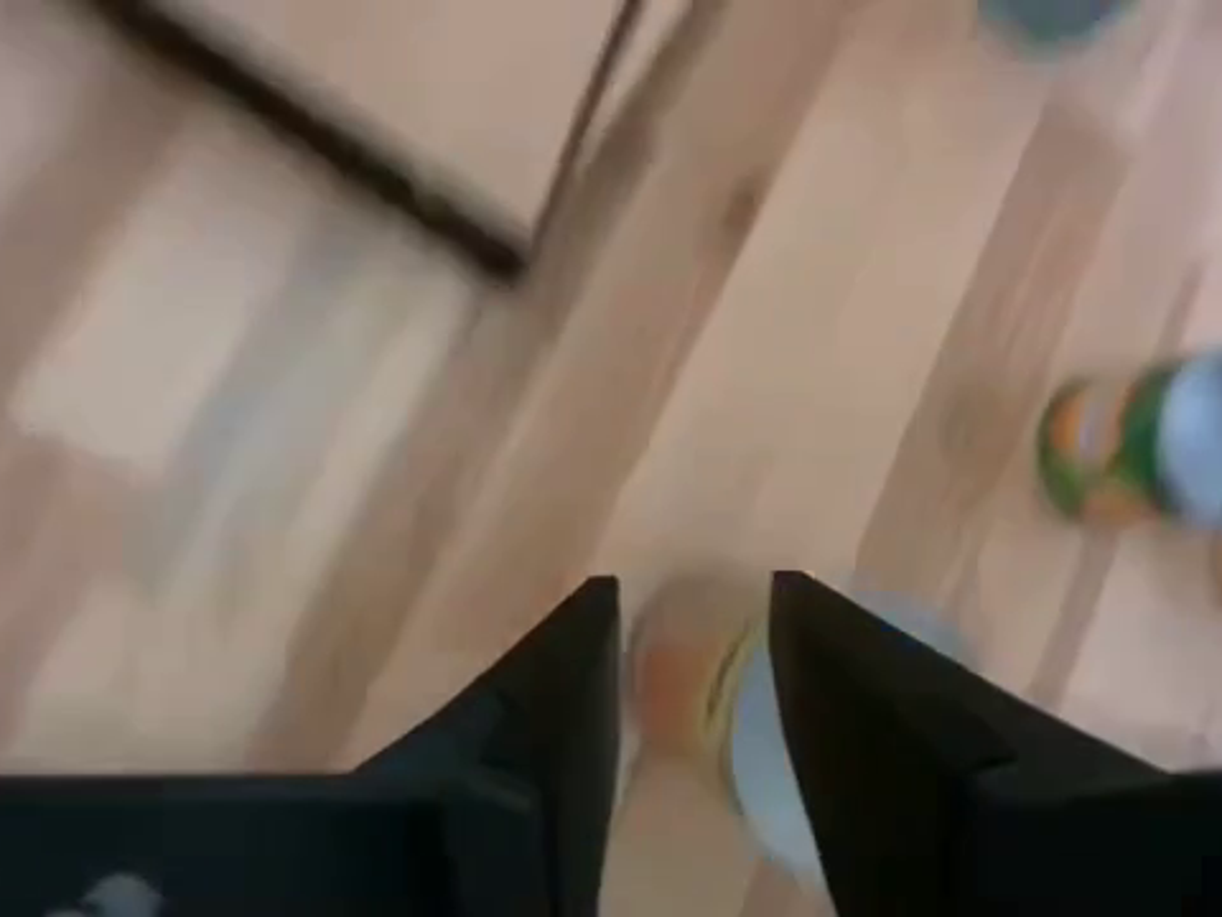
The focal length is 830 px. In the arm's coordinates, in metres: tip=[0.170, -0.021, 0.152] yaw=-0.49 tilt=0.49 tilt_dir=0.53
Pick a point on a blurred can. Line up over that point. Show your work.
Blurred can: pixel (693, 701)
Going straight down, the gripper lands at: (514, 558)
Offset right in the picture ≈ 0.062 m
Offset up in the picture ≈ -0.051 m
Picture right, in the arm's axes = (cos(yaw), sin(yaw)) = (cos(-0.49), sin(-0.49)) = (0.882, -0.471)
Picture up, in the arm's axes = (-sin(yaw), cos(yaw)) = (0.471, 0.882)
Move = offset right * picture right + offset up * picture up = 0.062 * (0.882, -0.471) + (-0.051) * (0.471, 0.882) = (0.031, -0.074) m
Target = tip + move = (0.170, -0.021) + (0.031, -0.074) = (0.201, -0.095) m
Length of the move = sqrt(0.031^2 + (-0.074)^2) = 0.080 m
Lined up already (within 0.02 m)? 0.080 >= 0.02, so no
